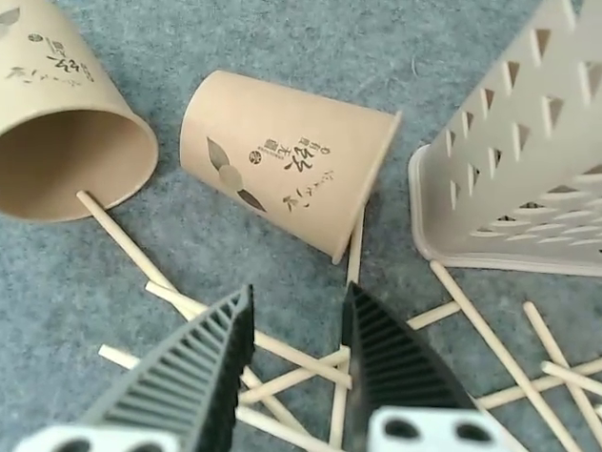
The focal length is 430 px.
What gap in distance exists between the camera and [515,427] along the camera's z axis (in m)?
0.204

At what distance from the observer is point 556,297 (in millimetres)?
226

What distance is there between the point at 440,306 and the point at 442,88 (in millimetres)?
132

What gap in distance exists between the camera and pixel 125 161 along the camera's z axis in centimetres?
21.8

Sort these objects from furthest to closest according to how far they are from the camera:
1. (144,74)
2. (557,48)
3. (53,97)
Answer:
1. (144,74)
2. (53,97)
3. (557,48)

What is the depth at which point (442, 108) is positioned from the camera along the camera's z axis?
0.257m

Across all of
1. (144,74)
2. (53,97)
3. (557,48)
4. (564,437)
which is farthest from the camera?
(144,74)

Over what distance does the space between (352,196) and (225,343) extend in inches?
3.24

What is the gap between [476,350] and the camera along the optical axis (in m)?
0.213

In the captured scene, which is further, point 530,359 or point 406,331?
point 530,359

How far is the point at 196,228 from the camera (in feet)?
0.716

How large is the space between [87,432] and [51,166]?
18.2 cm

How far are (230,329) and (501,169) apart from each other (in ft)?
0.373

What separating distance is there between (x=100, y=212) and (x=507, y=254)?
0.658 feet

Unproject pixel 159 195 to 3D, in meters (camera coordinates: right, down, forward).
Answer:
(-0.073, -0.016, 0.222)

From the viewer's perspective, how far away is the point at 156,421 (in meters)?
0.078

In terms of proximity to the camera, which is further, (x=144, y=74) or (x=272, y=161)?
(x=144, y=74)

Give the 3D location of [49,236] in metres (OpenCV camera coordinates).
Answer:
(-0.123, 0.005, 0.210)

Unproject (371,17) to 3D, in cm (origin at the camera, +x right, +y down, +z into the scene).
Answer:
(4.5, -13.1, 27.3)

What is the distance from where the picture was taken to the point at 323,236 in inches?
6.98

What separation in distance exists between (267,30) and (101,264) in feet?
0.543

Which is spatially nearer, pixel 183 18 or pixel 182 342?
pixel 182 342

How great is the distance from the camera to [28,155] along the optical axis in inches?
8.31
